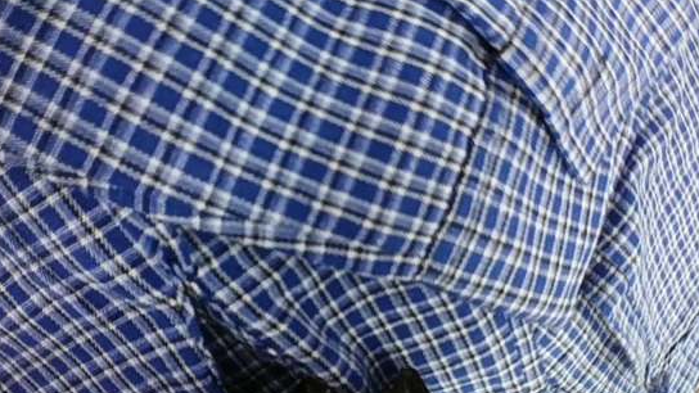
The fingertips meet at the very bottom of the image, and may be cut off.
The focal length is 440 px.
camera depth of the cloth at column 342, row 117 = 8.3 centimetres
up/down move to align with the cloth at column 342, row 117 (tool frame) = 6.0 centimetres up
